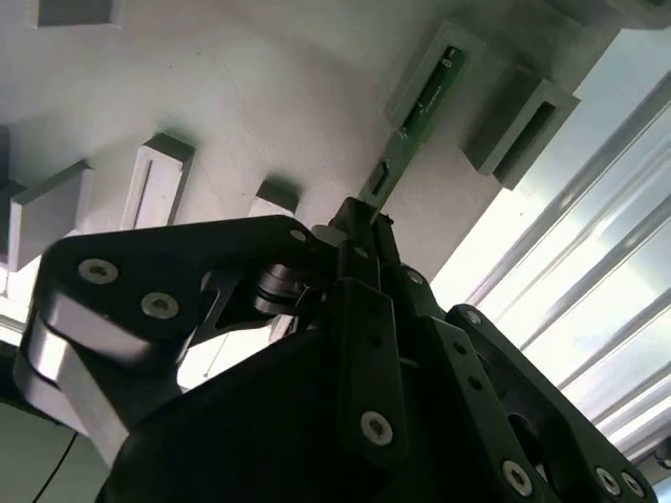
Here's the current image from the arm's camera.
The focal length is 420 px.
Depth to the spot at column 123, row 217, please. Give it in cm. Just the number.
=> 18.6
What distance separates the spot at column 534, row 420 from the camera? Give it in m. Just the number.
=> 0.099
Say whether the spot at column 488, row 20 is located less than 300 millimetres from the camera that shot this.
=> yes
